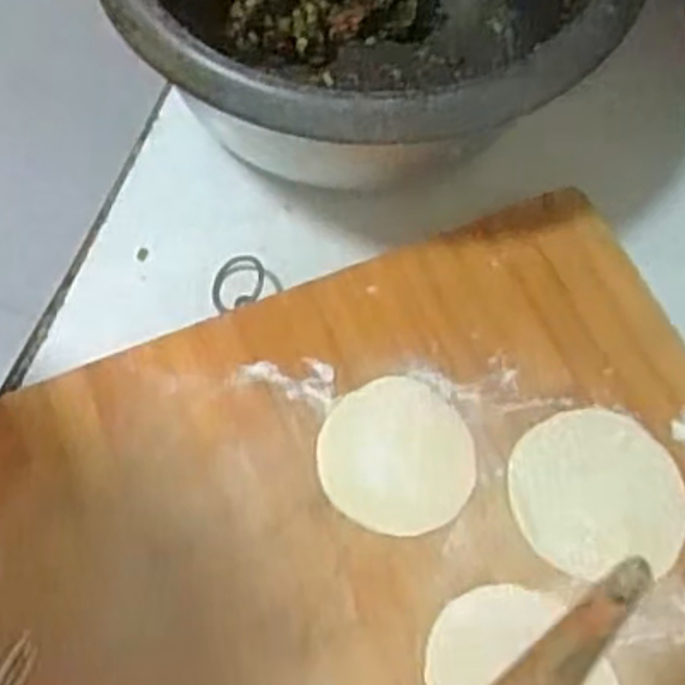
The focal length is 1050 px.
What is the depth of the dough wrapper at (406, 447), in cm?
45.3
